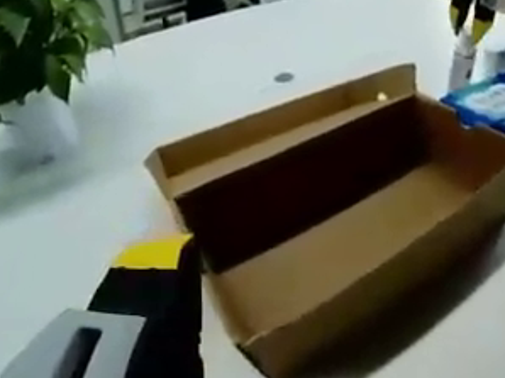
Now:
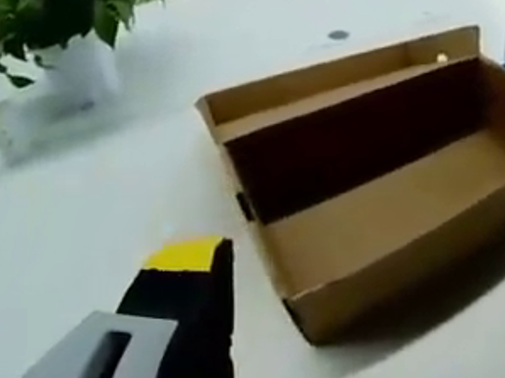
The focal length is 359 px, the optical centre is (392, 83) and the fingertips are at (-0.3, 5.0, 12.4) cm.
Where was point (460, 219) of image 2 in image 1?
[405, 254]
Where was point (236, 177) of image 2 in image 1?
[188, 231]
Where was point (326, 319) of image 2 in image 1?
[284, 359]
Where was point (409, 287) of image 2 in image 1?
[359, 324]
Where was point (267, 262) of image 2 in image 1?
[220, 311]
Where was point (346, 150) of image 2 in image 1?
[292, 196]
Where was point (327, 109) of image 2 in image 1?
[274, 157]
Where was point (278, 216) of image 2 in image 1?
[230, 265]
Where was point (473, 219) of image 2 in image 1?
[417, 254]
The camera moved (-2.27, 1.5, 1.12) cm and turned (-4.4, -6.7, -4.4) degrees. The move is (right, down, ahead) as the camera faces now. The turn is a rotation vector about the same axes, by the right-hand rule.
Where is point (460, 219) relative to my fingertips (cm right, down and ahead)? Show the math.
Match in image 1: (405, 254)
Lens distortion: too large to triangulate
Estimated depth ≈ 21.4 cm
Right of the camera ≈ 4.3 cm
Down from the camera ≈ 8.6 cm
From the fingertips = (right, down, depth) − fingertips = (4.3, 8.6, 21.4) − (-0.3, 5.0, 12.4) = (4.6, 3.6, 9.0) cm
Is that point where the fingertips would close? no
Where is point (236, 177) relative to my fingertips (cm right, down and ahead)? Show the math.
Match in image 1: (188, 231)
Lens distortion: too large to triangulate
Estimated depth ≈ 23.2 cm
Right of the camera ≈ -11.1 cm
Down from the camera ≈ 6.6 cm
From the fingertips = (right, down, depth) − fingertips = (-11.1, 6.6, 23.2) − (-0.3, 5.0, 12.4) = (-10.8, 1.6, 10.8) cm
Is that point where the fingertips would close? no
